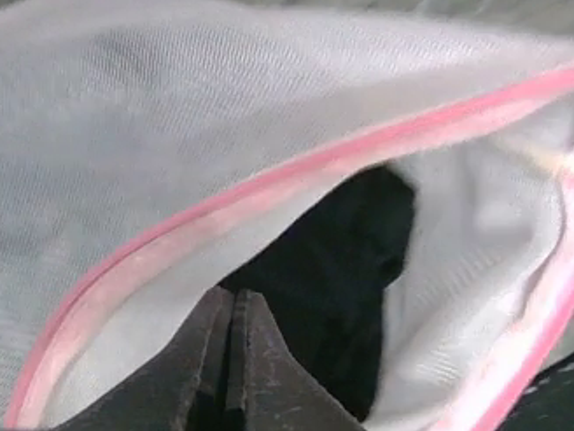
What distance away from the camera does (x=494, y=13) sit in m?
0.339

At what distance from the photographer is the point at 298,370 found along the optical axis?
3.95 inches

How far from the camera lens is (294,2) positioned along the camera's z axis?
0.966ft

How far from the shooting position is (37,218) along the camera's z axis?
225 mm

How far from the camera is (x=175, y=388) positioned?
0.092m

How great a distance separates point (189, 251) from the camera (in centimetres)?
18.3
